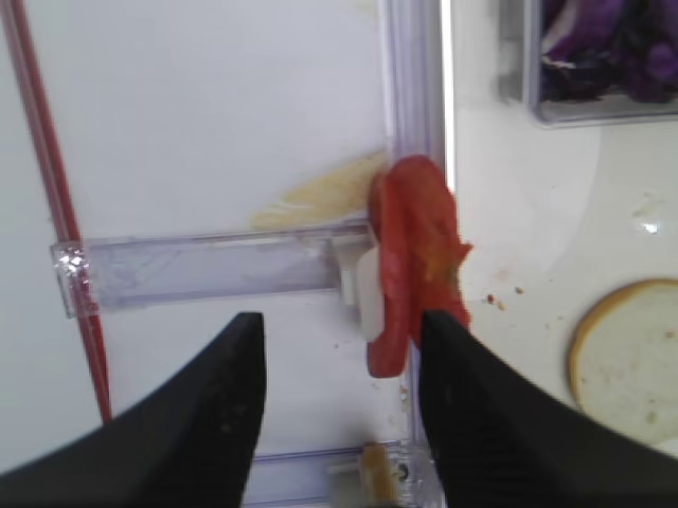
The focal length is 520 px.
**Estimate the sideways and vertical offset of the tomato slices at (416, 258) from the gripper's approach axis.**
3.3 centimeters to the right; 2.3 centimeters down

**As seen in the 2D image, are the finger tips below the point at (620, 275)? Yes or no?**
Yes

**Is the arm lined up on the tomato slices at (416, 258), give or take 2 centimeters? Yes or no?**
No

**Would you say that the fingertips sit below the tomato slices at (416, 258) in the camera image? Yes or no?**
Yes

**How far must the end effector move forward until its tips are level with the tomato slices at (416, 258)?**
Around 10.0 centimeters

